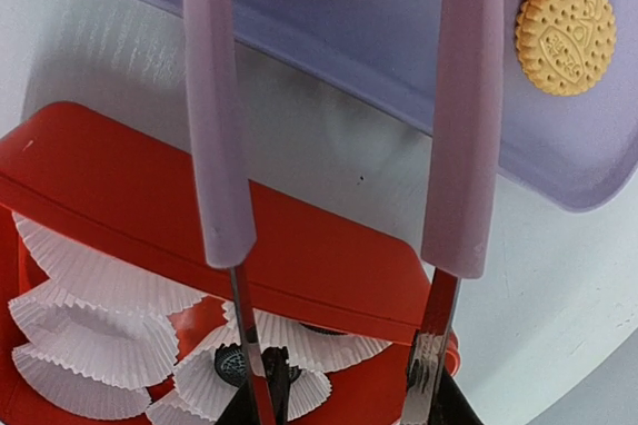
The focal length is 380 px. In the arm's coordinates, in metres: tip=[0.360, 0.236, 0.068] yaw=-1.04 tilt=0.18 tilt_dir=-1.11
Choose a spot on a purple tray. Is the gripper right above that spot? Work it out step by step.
Purple tray: at (351, 18)
Spot straight below the gripper: (338, 334)
Error right in the image ≈ 0.015 m
Error up in the image ≈ 0.079 m
Image right, in the arm's axes = (cos(yaw), sin(yaw)) = (cos(-1.04), sin(-1.04)) = (0.506, -0.862)
Image up, in the arm's axes = (-sin(yaw), cos(yaw)) = (0.862, 0.506)
Move = error right * image right + error up * image up = 0.015 * (0.506, -0.862) + 0.079 * (0.862, 0.506) = (0.076, 0.027) m
New position = tip + move = (0.360, 0.236) + (0.076, 0.027) = (0.436, 0.263) m
Length of the move = sqrt(0.076^2 + 0.027^2) = 0.081 m
Lined up (within 0.02 m)? 0.081 >= 0.02, so no
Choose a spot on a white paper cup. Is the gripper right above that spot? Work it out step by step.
White paper cup: at (122, 351)
Spot straight below the gripper: (338, 334)
Error right in the image ≈ -0.106 m
Error up in the image ≈ -0.066 m
Image right, in the arm's axes = (cos(yaw), sin(yaw)) = (cos(-1.04), sin(-1.04)) = (0.506, -0.862)
Image up, in the arm's axes = (-sin(yaw), cos(yaw)) = (0.862, 0.506)
Move = error right * image right + error up * image up = -0.106 * (0.506, -0.862) + (-0.066) * (0.862, 0.506) = (-0.111, 0.058) m
New position = tip + move = (0.360, 0.236) + (-0.111, 0.058) = (0.249, 0.294) m
Length of the move = sqrt((-0.111)^2 + 0.058^2) = 0.125 m
Lined up (within 0.02 m)? 0.125 >= 0.02, so no
